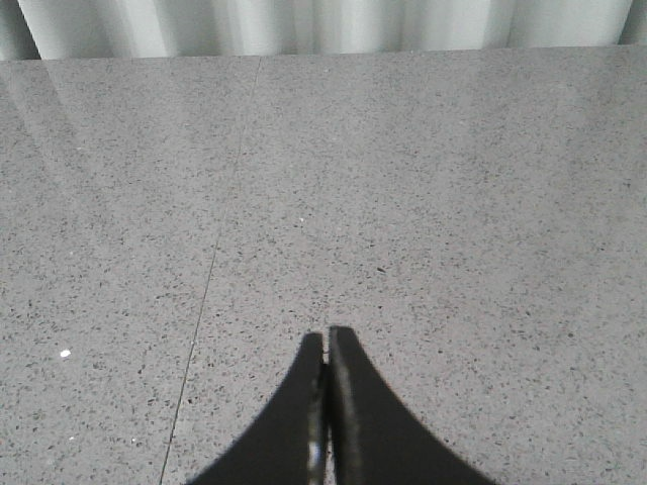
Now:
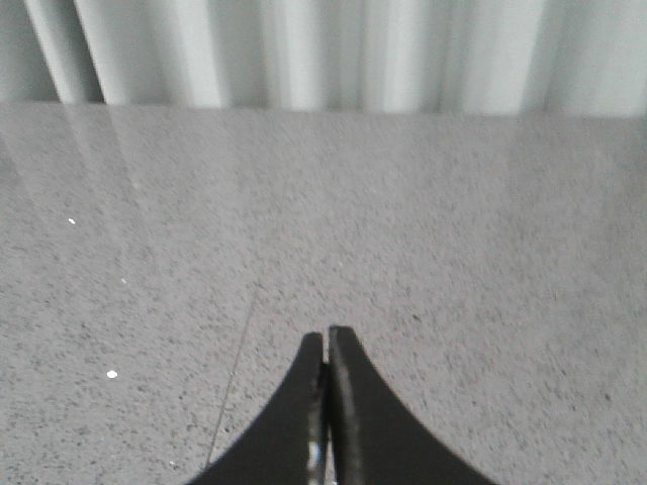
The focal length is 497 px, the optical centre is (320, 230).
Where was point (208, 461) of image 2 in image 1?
[172, 434]
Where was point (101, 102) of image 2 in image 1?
[36, 58]
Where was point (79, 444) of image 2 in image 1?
[34, 429]
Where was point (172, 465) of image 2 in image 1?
[134, 442]
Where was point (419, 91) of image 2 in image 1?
[377, 28]
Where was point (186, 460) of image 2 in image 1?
[149, 435]
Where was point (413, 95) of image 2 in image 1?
[372, 33]
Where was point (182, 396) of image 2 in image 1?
[141, 370]
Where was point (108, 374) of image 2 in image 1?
[61, 353]
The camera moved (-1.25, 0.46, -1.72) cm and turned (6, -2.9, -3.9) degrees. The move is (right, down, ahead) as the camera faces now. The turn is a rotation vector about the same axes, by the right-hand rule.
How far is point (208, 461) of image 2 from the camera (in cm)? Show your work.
In image 1: (172, 434)
Lens distortion: small
With the camera's turn undone = (172, 434) rotated by (-6, 2.9, 3.9) degrees = (177, 484)
Shift in x = 177 - 208 = -31 px
Pixels from centre = 177 - 320 = -143 px
Depth = (focal length * move right - pixels from centre * move ahead) / shift = (497 * (-1.25) - (-143) * (-1.72)) / (-31) = (-621.25 - 245.96) / (-31) = -867.21 / (-31) = 28.0 cm
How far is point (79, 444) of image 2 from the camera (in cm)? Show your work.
In image 1: (34, 429)
Lens distortion: small
With the camera's turn undone = (34, 429) rotated by (-6, 2.9, 3.9) degrees = (40, 465)
Shift in x = 40 - 79 = -39 px
Pixels from centre = 40 - 320 = -280 px
Depth = (focal length * move right - pixels from centre * move ahead) / shift = (497 * (-1.25) - (-280) * (-1.72)) / (-39) = (-621.25 - 481.6) / (-39) = -1102.85 / (-39) = 28.3 cm
